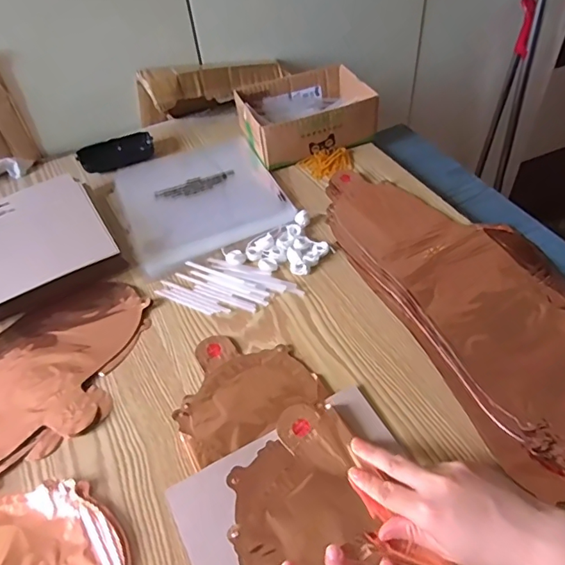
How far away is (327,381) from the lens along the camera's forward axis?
473 millimetres

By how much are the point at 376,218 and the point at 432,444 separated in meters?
0.300

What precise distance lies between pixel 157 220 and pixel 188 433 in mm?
305

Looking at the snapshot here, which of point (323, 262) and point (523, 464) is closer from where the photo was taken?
point (523, 464)

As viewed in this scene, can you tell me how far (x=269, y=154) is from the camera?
693 millimetres

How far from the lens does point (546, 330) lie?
48.6 centimetres

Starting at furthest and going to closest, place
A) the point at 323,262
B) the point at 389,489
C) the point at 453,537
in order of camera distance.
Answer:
the point at 323,262 > the point at 389,489 > the point at 453,537

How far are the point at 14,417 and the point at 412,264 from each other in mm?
447

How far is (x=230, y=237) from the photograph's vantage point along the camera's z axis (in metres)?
0.620

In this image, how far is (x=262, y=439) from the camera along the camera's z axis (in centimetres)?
43.5

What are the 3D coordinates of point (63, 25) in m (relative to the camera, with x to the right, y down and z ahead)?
(-0.309, -0.364, 0.687)

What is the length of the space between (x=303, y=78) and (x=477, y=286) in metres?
0.439

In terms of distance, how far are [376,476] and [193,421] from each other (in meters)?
0.174

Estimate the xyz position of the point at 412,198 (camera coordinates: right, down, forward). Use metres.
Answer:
(0.174, -0.112, 0.638)

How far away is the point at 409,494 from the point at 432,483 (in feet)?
0.070

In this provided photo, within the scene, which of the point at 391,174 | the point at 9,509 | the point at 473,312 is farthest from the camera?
the point at 391,174

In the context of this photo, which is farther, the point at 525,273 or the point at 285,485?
the point at 525,273

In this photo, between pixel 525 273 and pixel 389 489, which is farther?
pixel 525 273

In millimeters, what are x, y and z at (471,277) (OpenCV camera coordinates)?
(216, -6, 541)

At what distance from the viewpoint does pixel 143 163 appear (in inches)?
29.02

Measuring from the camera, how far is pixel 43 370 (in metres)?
0.501

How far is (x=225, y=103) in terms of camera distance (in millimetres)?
823

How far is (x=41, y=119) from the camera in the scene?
743 mm
